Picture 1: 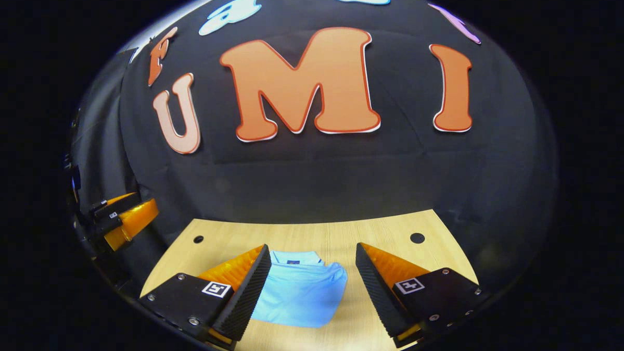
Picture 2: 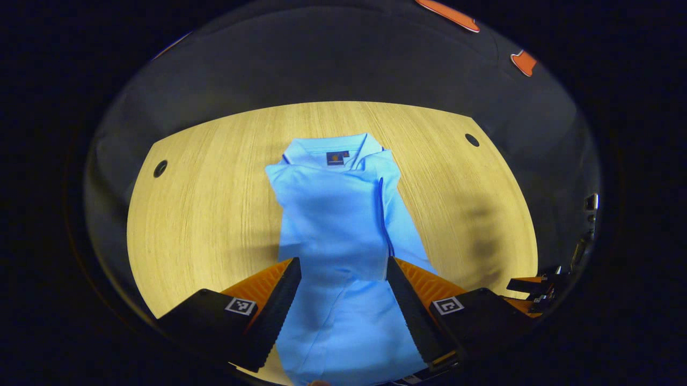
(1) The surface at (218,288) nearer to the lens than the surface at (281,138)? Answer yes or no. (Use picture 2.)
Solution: yes
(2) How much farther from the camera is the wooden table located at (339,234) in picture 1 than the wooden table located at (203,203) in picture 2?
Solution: 284 millimetres
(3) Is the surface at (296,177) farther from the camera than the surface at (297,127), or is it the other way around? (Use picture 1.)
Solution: the surface at (296,177)
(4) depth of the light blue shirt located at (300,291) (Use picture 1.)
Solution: roughly 318 millimetres
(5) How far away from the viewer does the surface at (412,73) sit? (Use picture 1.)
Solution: roughly 276 millimetres
